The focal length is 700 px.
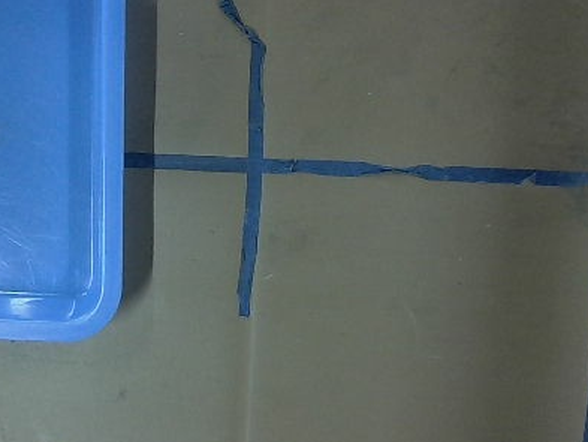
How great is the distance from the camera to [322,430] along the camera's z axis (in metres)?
0.486

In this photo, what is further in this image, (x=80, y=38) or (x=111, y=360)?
(x=111, y=360)

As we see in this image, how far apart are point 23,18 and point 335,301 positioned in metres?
0.278

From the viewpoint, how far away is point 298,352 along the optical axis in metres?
0.477

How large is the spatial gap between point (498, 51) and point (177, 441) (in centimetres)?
33.7

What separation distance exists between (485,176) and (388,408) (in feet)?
0.556

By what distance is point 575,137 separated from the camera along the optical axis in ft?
1.535

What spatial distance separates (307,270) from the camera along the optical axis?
469mm

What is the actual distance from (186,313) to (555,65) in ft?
0.949

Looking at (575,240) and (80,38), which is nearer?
(80,38)

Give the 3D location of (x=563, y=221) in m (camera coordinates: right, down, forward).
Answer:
(0.176, 0.000, 0.475)

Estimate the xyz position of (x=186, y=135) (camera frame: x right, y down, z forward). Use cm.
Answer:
(-7.1, -5.6, 45.1)

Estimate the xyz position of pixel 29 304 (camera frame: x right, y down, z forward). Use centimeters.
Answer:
(-17.9, 5.7, 45.7)

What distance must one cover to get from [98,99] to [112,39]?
0.147ft

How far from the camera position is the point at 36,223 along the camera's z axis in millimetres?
455

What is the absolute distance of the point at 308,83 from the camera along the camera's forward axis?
1.482ft

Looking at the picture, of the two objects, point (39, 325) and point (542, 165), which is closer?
point (39, 325)

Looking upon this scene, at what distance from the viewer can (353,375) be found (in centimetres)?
48.1

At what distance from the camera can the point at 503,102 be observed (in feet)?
1.515

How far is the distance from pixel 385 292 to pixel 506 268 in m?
0.081

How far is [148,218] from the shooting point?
457 mm
